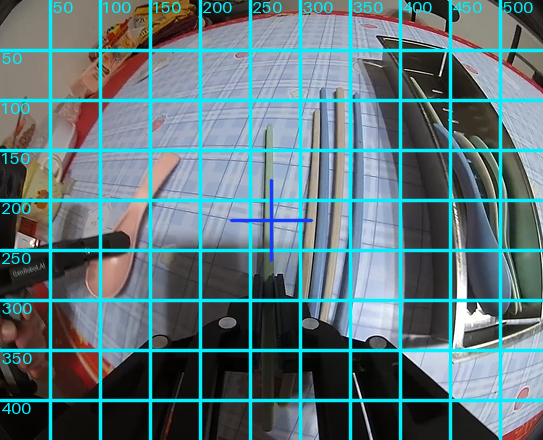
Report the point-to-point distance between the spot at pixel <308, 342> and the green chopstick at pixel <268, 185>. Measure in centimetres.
11.1 cm.

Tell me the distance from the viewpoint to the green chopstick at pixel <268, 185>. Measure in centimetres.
15.7 cm.

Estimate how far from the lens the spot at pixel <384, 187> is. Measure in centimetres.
14.0 cm.

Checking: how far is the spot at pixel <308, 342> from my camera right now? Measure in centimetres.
7.2 cm.

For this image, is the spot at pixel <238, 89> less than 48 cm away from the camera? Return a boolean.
True

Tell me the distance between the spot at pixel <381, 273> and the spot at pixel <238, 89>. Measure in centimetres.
22.8 cm.

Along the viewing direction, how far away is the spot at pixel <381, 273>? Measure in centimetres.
12.2 cm.

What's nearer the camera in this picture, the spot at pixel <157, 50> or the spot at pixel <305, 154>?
The spot at pixel <305, 154>.

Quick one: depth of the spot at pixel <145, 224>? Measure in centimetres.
17.7 cm.

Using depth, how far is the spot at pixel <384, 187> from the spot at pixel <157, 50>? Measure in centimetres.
61.1 cm.

